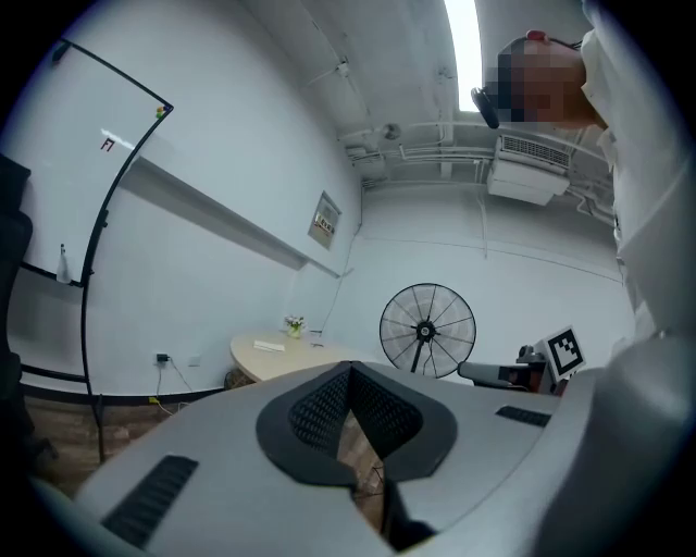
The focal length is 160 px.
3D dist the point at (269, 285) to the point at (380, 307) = 129 cm
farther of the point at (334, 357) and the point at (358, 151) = The point at (358, 151)
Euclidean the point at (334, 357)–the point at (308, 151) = 181 cm
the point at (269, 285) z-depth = 144 cm
